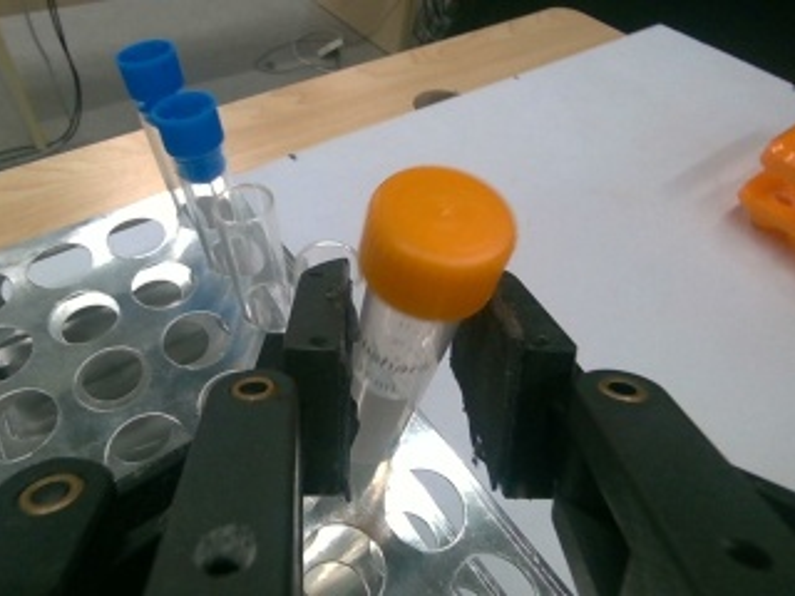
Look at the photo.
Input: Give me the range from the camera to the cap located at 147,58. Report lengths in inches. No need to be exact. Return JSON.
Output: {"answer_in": 6}
